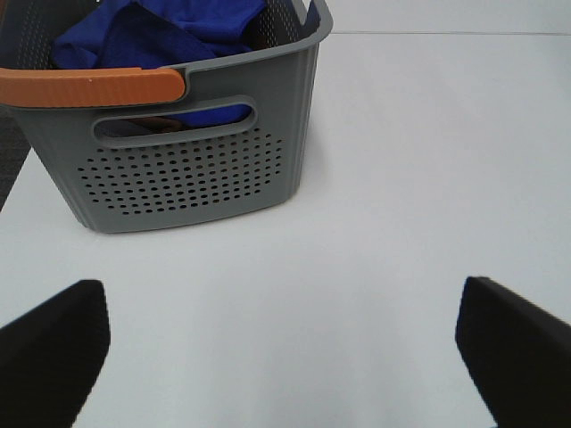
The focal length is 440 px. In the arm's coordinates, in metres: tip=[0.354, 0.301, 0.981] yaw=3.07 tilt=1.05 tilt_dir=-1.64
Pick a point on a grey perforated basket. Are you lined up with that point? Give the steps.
Grey perforated basket: pixel (188, 170)
Going straight down, the gripper lands: below the picture
Error right in the picture ≈ -0.079 m
Error up in the picture ≈ 0.202 m
Picture right, in the arm's axes = (cos(yaw), sin(yaw)) = (cos(3.07), sin(3.07)) = (-0.997, 0.072)
Picture up, in the arm's axes = (-sin(yaw), cos(yaw)) = (-0.072, -0.997)
Move = error right * picture right + error up * picture up = -0.079 * (-0.997, 0.072) + 0.202 * (-0.072, -0.997) = (0.064, -0.207) m
Target = tip + move = (0.354, 0.301) + (0.064, -0.207) = (0.418, 0.094) m
Distance to move = sqrt(0.064^2 + (-0.207)^2) = 0.217 m
Lined up (within 0.02 m)? 0.217 >= 0.02, so no
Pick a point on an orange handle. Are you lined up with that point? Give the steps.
Orange handle: pixel (90, 86)
Going straight down, the gripper lands: below the picture
Error right in the picture ≈ -0.125 m
Error up in the picture ≈ 0.186 m
Picture right, in the arm's axes = (cos(yaw), sin(yaw)) = (cos(3.07), sin(3.07)) = (-0.997, 0.072)
Picture up, in the arm's axes = (-sin(yaw), cos(yaw)) = (-0.072, -0.997)
Move = error right * picture right + error up * picture up = -0.125 * (-0.997, 0.072) + 0.186 * (-0.072, -0.997) = (0.111, -0.194) m
Target = tip + move = (0.354, 0.301) + (0.111, -0.194) = (0.465, 0.107) m
Distance to move = sqrt(0.111^2 + (-0.194)^2) = 0.224 m
Lined up (within 0.02 m)? 0.224 >= 0.02, so no
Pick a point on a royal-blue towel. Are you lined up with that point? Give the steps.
Royal-blue towel: pixel (170, 30)
Going straight down, the gripper lands: below the picture
Error right in the picture ≈ -0.111 m
Error up in the picture ≈ 0.356 m
Picture right, in the arm's axes = (cos(yaw), sin(yaw)) = (cos(3.07), sin(3.07)) = (-0.997, 0.072)
Picture up, in the arm's axes = (-sin(yaw), cos(yaw)) = (-0.072, -0.997)
Move = error right * picture right + error up * picture up = -0.111 * (-0.997, 0.072) + 0.356 * (-0.072, -0.997) = (0.085, -0.363) m
Target = tip + move = (0.354, 0.301) + (0.085, -0.363) = (0.439, -0.062) m
Distance to move = sqrt(0.085^2 + (-0.363)^2) = 0.373 m
Lined up (within 0.02 m)? 0.373 >= 0.02, so no
